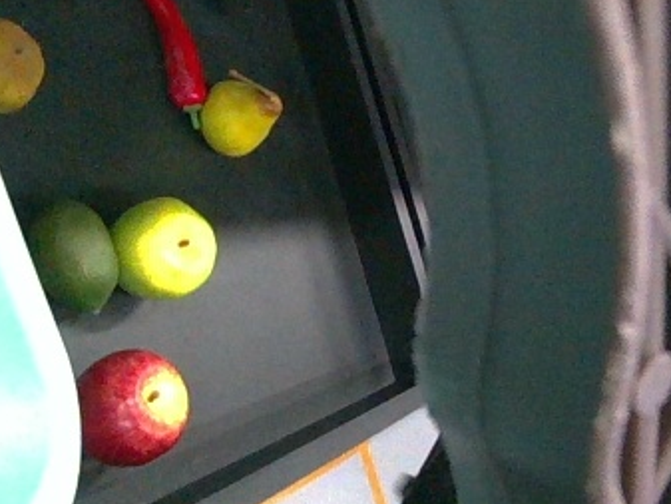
Prompt: Give me the depth of point 16,439. (in millimetres) Number only.
Response: 230

Prompt: Give me the depth of point 216,453. (in millimetres) Number only.
Response: 673

Prompt: Give me the depth of point 40,453. (in millimetres) Number only.
Response: 226

Prompt: Give me the depth of point 138,291. (in millimetres) Number only.
Response: 626

Prompt: Give me the depth of point 102,297. (in millimetres) Number only.
Response: 586

